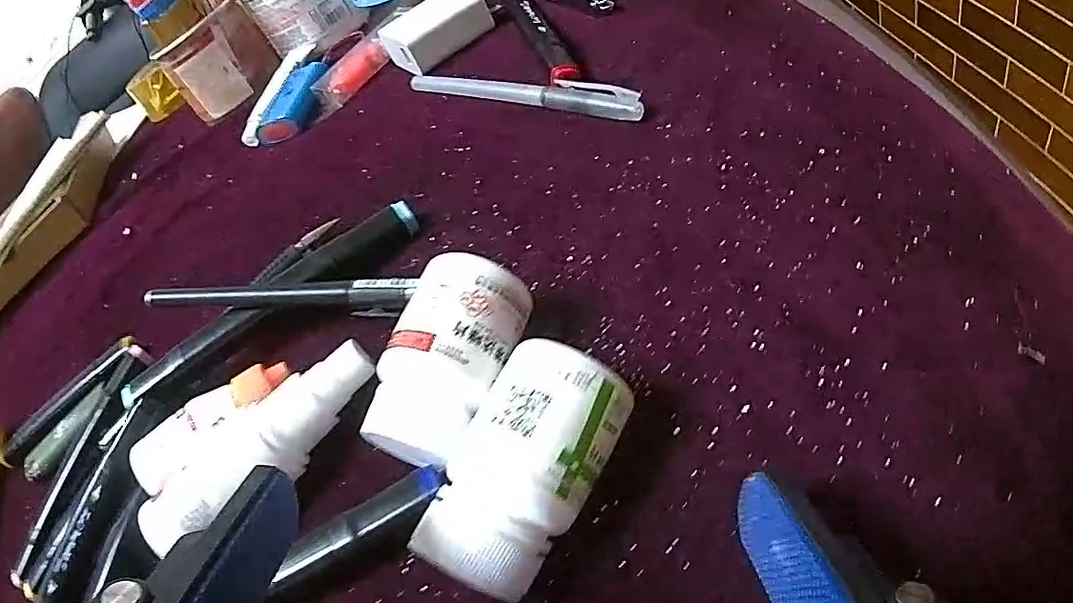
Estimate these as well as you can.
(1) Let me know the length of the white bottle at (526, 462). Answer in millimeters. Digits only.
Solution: 58
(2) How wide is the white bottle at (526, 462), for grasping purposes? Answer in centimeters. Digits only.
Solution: 3.2
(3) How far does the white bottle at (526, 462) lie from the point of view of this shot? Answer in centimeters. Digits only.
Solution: 12.4
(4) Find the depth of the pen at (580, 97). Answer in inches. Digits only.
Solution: 9.2
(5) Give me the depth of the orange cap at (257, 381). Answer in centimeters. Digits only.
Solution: 19.1
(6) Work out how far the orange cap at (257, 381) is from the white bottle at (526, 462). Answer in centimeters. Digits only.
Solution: 11.4
